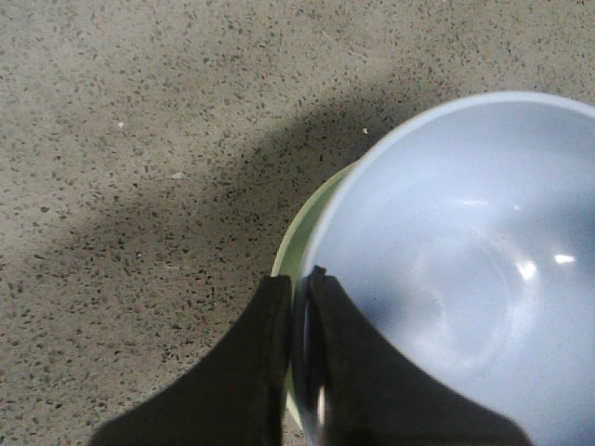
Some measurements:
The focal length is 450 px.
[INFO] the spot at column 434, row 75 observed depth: 10.0 inches.
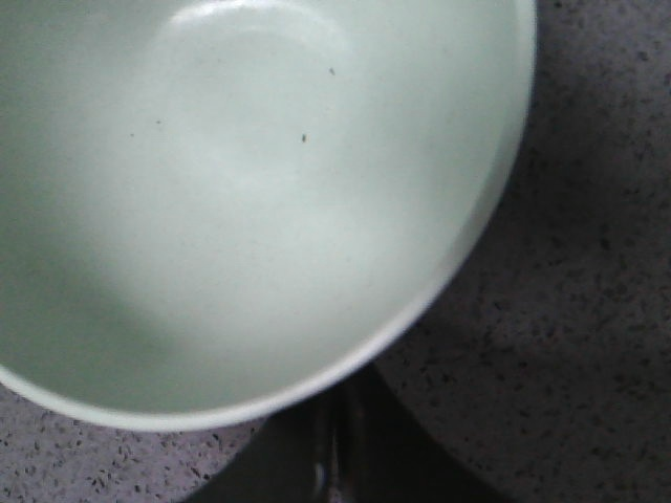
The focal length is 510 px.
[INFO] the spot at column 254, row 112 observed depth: 5.6 inches.
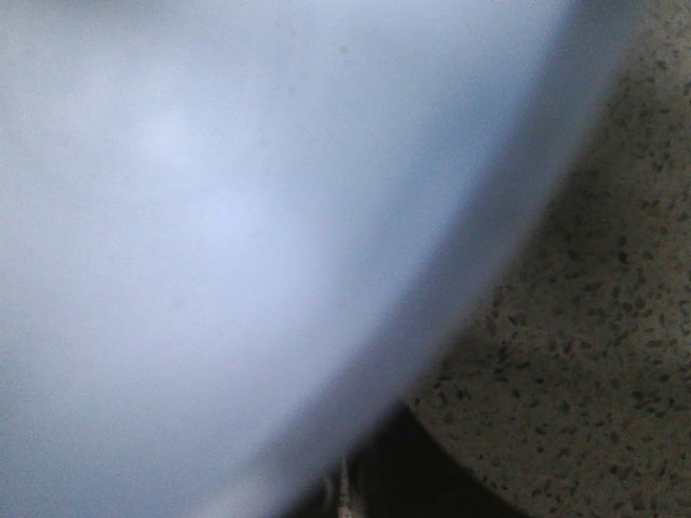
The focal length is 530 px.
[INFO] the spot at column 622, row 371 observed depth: 5.1 inches.
